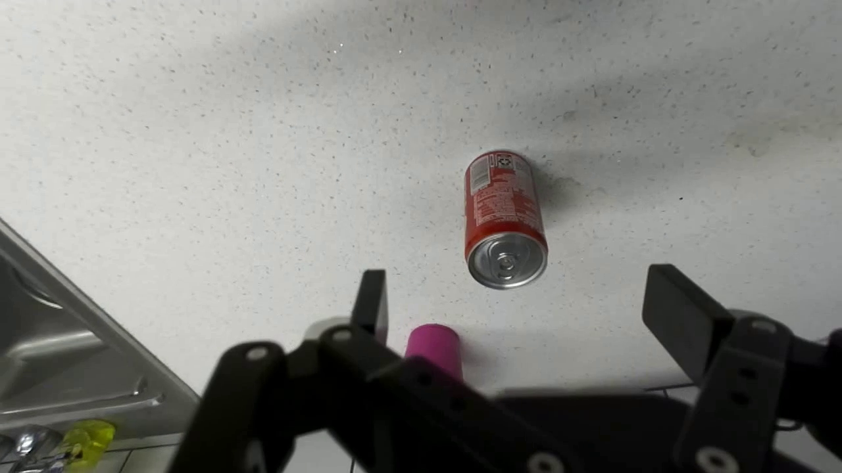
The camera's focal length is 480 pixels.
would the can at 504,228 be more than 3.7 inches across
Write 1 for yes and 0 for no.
0
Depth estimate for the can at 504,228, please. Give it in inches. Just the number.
12.3
